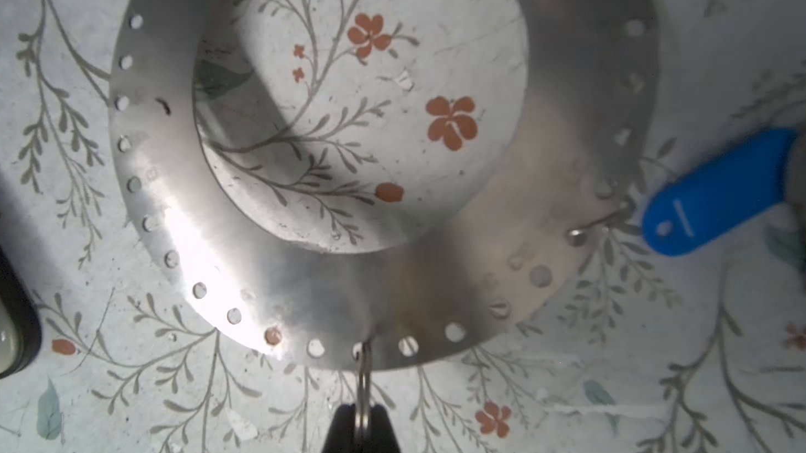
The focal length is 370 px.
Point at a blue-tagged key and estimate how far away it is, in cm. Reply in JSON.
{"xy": [736, 185], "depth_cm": 11.0}
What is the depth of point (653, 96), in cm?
10.8
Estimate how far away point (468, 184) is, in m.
0.122
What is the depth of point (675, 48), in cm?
10.8
